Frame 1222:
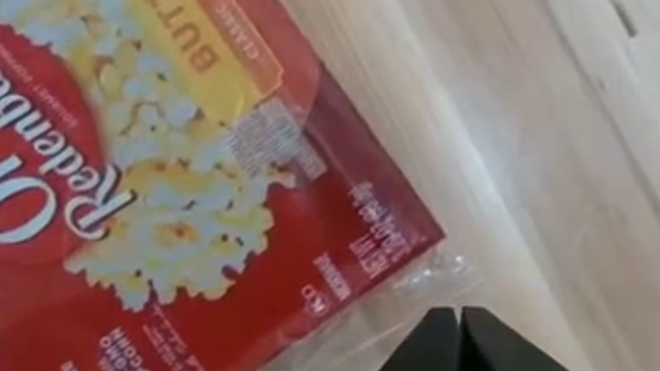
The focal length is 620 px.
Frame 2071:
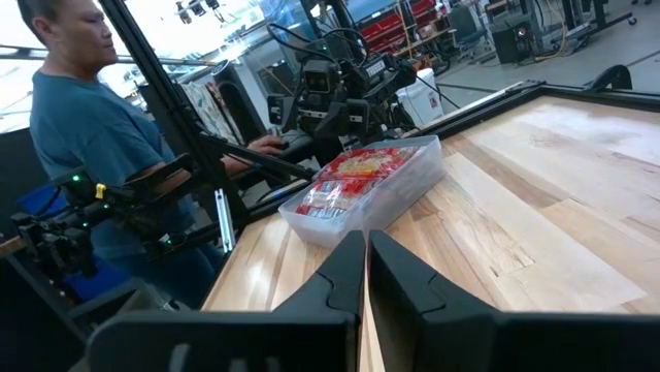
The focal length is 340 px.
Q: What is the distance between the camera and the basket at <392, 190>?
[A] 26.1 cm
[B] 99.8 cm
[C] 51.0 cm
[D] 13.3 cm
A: C
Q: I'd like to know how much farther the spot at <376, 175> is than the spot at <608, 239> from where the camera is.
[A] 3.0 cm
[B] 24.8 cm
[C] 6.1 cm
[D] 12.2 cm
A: B
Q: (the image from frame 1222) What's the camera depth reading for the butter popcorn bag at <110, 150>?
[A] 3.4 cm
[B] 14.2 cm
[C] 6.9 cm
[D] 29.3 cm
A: B
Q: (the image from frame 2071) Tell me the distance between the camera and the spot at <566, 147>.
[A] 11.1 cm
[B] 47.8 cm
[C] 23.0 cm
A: B
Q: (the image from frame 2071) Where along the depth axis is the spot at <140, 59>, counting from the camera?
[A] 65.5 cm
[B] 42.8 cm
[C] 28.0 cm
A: A
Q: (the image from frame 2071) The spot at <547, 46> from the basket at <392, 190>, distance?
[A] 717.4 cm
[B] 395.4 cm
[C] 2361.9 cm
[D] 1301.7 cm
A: B
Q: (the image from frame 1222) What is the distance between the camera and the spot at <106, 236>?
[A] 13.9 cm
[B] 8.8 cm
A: A
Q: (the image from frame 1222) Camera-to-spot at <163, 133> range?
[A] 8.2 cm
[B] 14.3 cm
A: B
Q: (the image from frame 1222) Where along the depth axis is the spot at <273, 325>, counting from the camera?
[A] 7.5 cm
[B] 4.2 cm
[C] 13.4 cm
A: C
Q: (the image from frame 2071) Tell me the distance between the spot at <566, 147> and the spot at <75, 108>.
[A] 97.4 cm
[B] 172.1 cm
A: A
